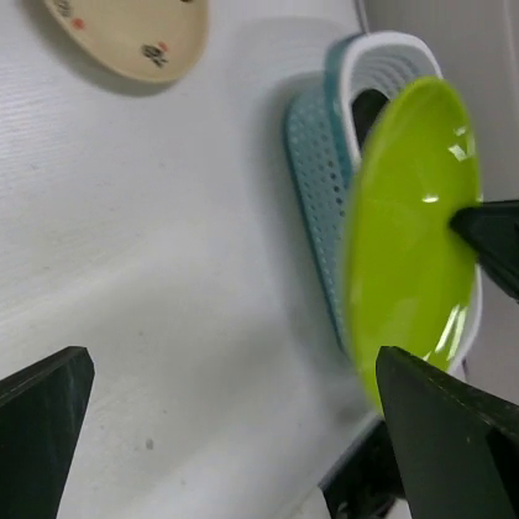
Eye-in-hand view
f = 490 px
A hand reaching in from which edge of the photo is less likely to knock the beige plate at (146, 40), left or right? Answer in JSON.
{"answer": "right"}
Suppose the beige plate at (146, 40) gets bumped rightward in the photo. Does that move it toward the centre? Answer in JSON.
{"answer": "yes"}
